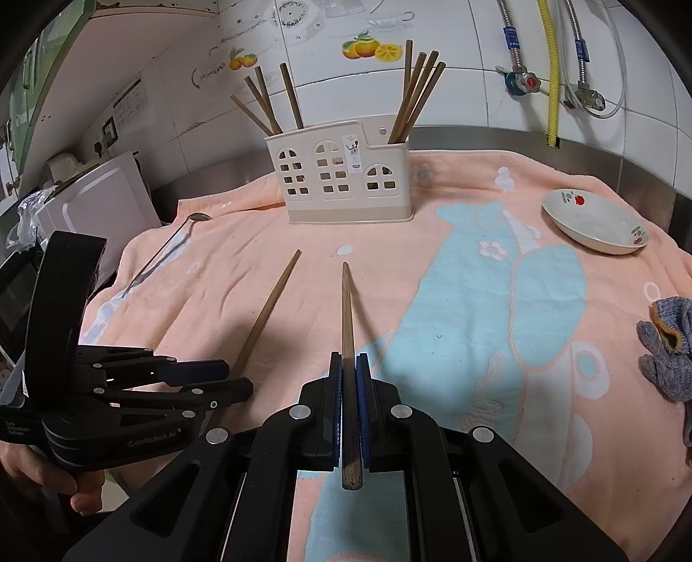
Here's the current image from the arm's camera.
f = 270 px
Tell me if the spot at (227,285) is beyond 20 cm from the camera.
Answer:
Yep
